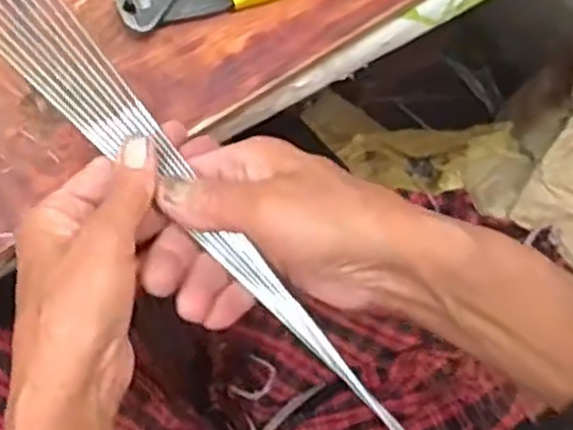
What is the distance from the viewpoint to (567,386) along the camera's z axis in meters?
0.370

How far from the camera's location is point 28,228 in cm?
35.6

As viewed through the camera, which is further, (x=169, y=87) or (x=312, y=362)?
(x=312, y=362)

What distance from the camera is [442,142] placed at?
1069 mm

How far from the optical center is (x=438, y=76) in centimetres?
126.6

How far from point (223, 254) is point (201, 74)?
0.109 m

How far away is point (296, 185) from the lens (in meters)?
0.355

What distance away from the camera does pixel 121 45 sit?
1.433 ft

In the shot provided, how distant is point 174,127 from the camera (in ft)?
1.312

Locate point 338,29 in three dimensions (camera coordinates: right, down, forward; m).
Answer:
(0.027, -0.104, 0.451)

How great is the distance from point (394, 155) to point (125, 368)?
80.7 centimetres

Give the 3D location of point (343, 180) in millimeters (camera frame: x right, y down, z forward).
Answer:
(24, -15, 353)

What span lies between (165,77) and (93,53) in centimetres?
4.5

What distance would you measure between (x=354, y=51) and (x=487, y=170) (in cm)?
54.9

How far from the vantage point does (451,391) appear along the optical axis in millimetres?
522

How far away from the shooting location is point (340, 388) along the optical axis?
1.783 ft

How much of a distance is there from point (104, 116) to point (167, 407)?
0.236 m

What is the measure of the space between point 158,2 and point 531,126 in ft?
2.883

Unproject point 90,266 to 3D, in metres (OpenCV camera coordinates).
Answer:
(-0.085, 0.022, 0.337)
